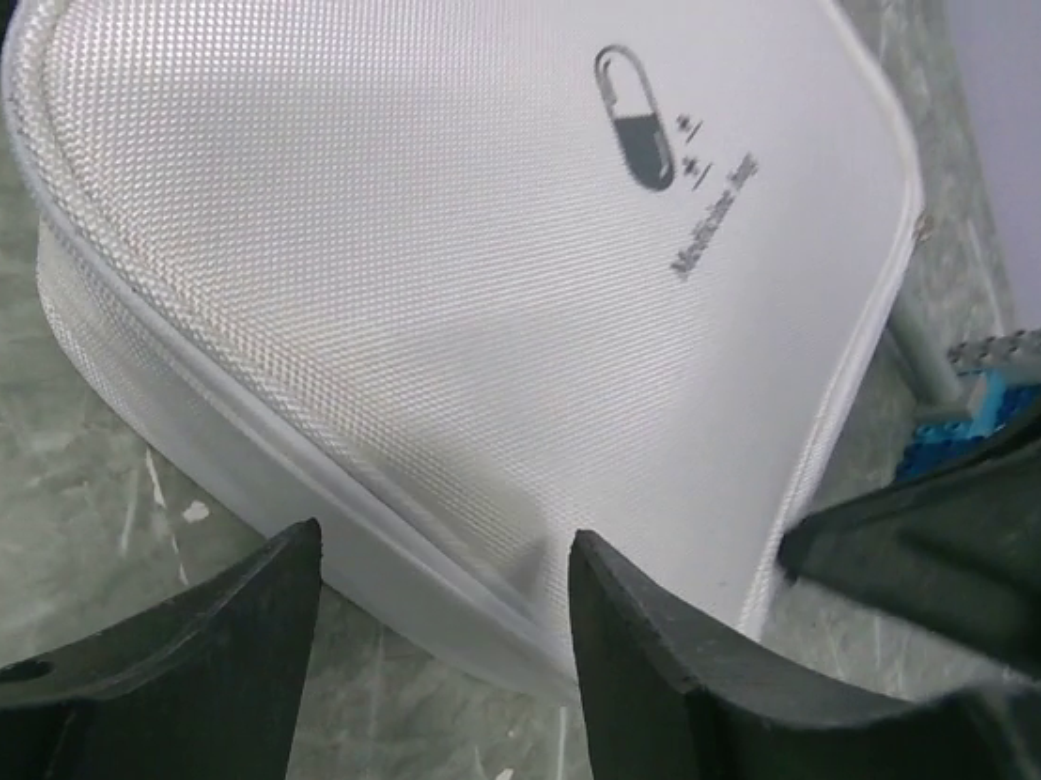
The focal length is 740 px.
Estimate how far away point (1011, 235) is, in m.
0.55
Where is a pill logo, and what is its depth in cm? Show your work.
Pixel: (622, 83)
Edge pixels: (610, 45), (659, 190)
Apparent span = √((659 - 610)² + (190 - 45)²) = 153 px
Physical span ≈ 4.0 cm
Distance from the camera = focal length × physical span / apparent span = 740 × 4.0 / 153 = 19.3 cm
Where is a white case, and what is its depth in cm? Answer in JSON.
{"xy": [386, 258], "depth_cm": 15.1}
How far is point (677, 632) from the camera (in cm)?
9.1
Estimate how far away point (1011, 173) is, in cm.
53.9
